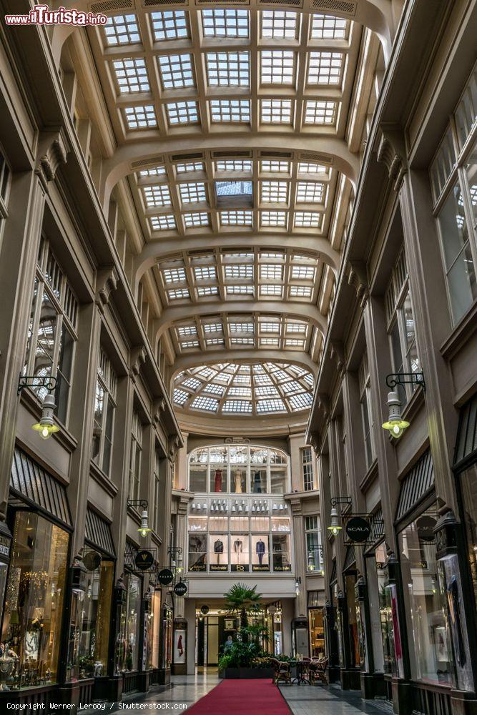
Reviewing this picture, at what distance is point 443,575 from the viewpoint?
9.71 metres

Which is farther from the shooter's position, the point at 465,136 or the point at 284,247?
the point at 284,247

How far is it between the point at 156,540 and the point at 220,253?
38.9 ft

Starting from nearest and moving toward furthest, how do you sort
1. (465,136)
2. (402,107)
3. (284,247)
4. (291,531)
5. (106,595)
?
(465,136) → (402,107) → (106,595) → (284,247) → (291,531)

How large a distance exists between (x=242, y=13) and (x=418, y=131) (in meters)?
6.28

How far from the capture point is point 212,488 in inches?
1649

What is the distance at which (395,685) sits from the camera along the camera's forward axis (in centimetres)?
1305

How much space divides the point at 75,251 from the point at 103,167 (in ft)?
12.6

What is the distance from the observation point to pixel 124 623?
61.9 feet

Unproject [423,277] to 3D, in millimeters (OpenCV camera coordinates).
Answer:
(3133, -1366, 11062)

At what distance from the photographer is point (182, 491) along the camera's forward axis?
3962cm

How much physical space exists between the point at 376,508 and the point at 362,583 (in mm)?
2254

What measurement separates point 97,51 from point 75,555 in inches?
453

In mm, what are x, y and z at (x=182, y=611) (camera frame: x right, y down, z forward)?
(-3179, 14488, 37125)

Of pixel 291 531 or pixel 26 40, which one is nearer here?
pixel 26 40

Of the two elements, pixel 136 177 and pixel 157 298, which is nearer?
pixel 136 177

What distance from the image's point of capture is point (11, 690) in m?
10.2

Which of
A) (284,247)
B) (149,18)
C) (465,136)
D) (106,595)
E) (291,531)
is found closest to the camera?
(465,136)

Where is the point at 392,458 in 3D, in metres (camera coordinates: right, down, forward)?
(3.51, 2.30, 14.79)

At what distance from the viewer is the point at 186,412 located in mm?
41875

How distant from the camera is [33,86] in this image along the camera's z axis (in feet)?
37.2

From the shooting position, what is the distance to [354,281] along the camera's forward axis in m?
17.5

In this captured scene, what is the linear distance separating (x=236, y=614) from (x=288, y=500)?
7539mm
